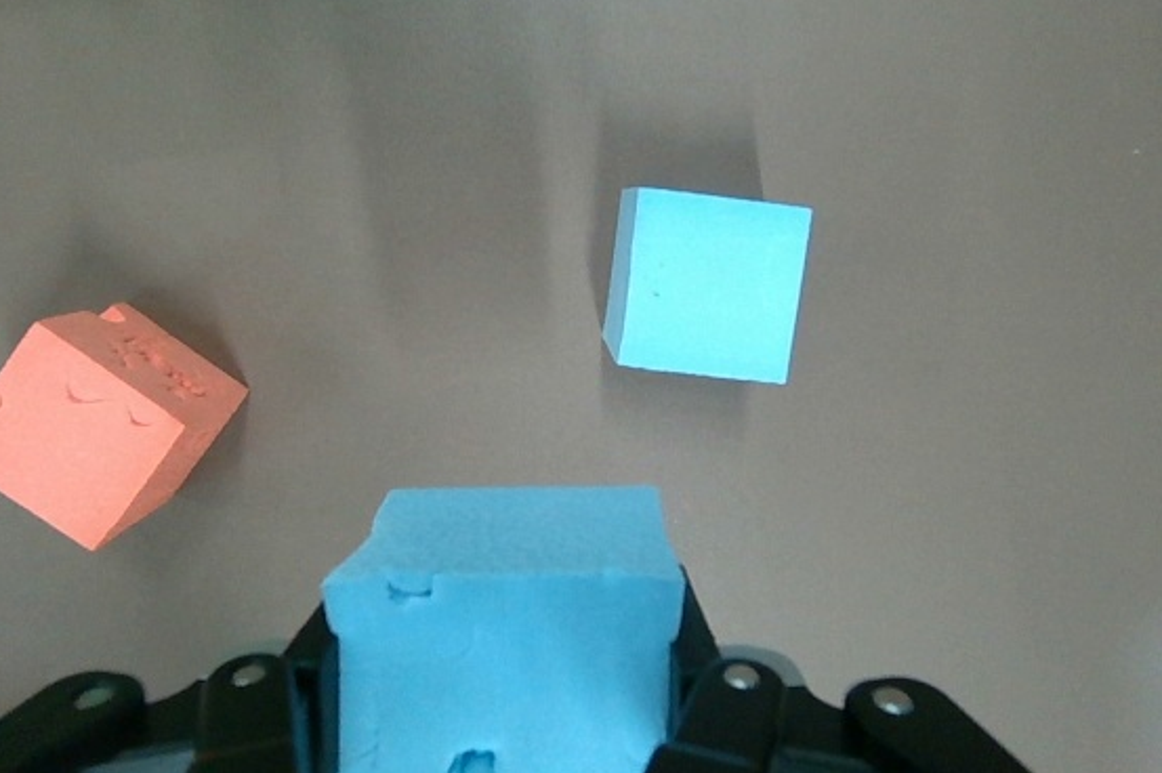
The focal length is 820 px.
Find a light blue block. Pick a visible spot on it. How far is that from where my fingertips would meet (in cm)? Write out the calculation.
Where the fingertips would meet: pixel (516, 638), depth ≈ 16.4 cm
Light blue block: pixel (709, 267), depth ≈ 27.7 cm
Forward = object depth - fingertip depth = 27.7 - 16.4 = 11.3 cm
Right of the fingertips ≈ 5.8 cm
Down from the fingertips ≈ -8.4 cm
Straight-line distance = sqrt(forward^2 + right^2 + down^2) = sqrt(11.3^2 + 5.8^2 + (-8.4)^2) = 15.2 cm
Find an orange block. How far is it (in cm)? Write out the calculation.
Pixel: (101, 410)
Edges: (33, 513), (161, 328)
Size in pixels = sqrt((161 - 33)^2 + (513 - 328)^2) = 225 px
Actual size ≈ 8.1 cm
Distance = focal length * actual size / size in pixels = 820 * 8.1 / 225 = 29.5 cm
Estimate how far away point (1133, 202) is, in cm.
33.8
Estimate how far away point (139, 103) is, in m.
0.320
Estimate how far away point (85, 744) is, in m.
0.099
